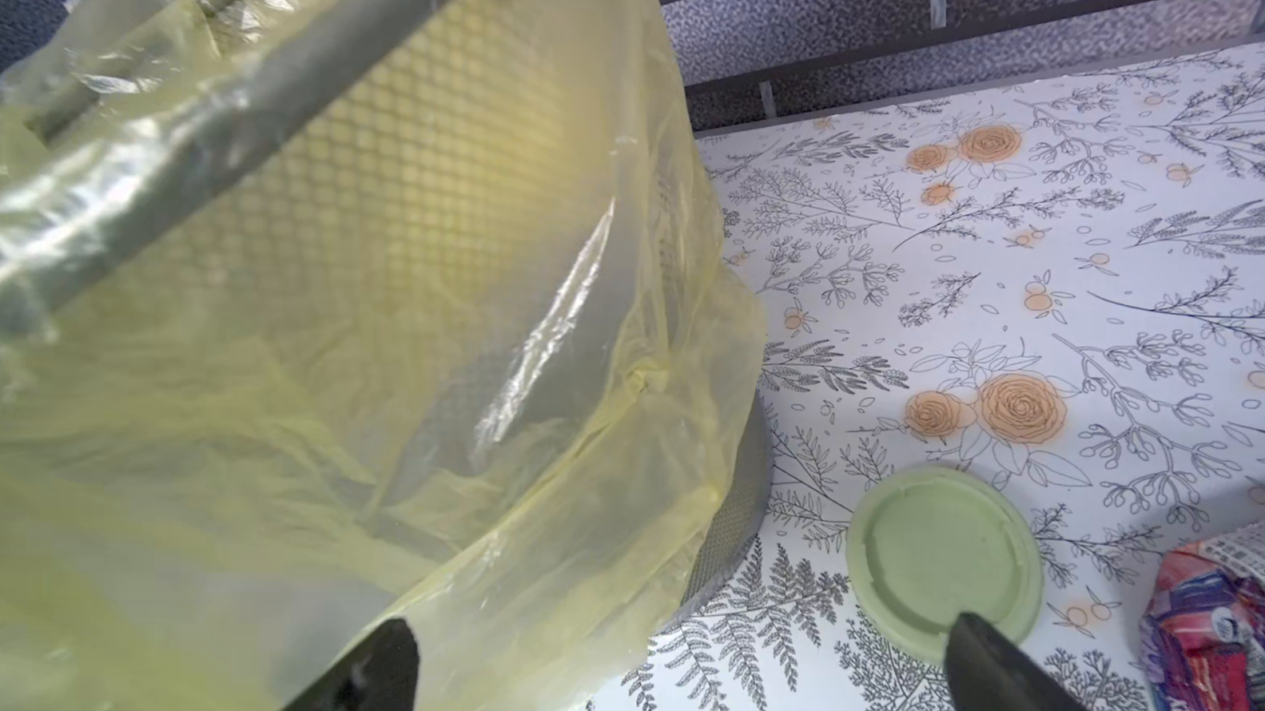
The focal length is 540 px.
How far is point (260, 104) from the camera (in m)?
0.071
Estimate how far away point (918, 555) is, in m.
0.246
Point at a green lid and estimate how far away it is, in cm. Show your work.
Position in the image: (945, 551)
Endpoints: (850, 588), (1031, 535)
Size in the image = √((1031 - 850)² + (588 - 535)²) = 189 px
Physical size ≈ 8.0 cm
Depth = focal length × physical size / size in the image = 540 × 8.0 / 189 = 22.9 cm
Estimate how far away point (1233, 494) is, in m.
0.227
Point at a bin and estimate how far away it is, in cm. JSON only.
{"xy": [398, 146], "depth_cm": 8.4}
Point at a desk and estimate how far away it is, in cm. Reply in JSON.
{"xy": [1144, 105], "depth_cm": 35.8}
